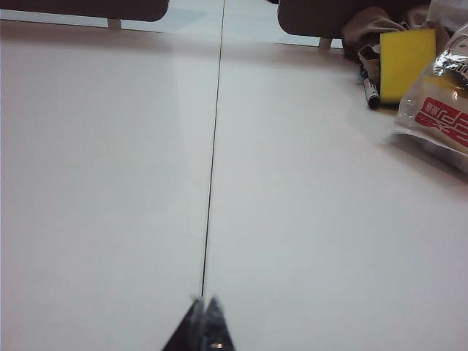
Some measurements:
Q1. Compute the distance along the gripper's forward axis from the finger tips to the plastic packet at (439,110).
A) 15 cm
B) 27 cm
C) 8 cm
A1. B

Q2. Give me the side offset to the plastic packet at (439,110), measured from the fingertips.
A) right by 21 cm
B) left by 21 cm
A2. A

